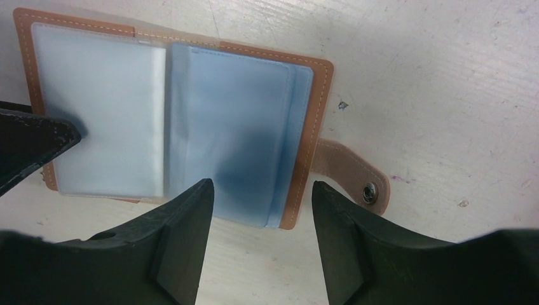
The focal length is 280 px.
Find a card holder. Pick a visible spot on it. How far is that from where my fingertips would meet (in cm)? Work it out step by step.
Where the fingertips would meet: at (261, 185), depth ~ 14.9 cm
Card holder: at (193, 107), depth ~ 14.6 cm
Forward = object depth - fingertip depth = 14.6 - 14.9 = -0.3 cm
Right of the fingertips ~ -3.6 cm
Down from the fingertips ~ -4.2 cm
Total distance = sqrt(forward**2 + right**2 + down**2) = sqrt((-0.3)**2 + (-3.6)**2 + (-4.2)**2) = 5.5 cm
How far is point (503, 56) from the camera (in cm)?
12.9
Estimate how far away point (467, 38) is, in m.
0.128
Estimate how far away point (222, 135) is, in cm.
14.9
